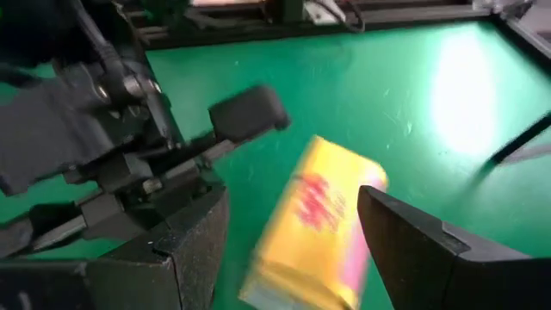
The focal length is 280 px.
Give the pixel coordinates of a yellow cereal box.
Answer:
(314, 228)

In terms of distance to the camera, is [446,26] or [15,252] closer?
[15,252]

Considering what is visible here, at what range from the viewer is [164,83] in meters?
0.324

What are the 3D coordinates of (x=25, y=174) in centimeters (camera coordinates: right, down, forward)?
(-9.3, 0.8, 10.4)

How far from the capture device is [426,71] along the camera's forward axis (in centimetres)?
38.2

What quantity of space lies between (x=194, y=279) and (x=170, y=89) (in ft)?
0.942

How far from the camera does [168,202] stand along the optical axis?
15.1 cm

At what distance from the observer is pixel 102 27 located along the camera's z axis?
162 mm

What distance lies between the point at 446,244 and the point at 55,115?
0.129m

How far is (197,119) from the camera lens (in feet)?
0.980

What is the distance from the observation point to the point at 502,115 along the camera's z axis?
34.9 cm

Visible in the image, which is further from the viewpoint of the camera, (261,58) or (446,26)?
(446,26)

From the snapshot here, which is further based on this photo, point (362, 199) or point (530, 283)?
point (362, 199)

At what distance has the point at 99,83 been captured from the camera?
0.357 ft

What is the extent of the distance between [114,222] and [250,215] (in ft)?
0.387

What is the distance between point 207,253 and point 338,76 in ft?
1.060

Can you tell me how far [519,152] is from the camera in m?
0.317

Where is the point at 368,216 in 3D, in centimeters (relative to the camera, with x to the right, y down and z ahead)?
(3.2, 2.2, 9.6)
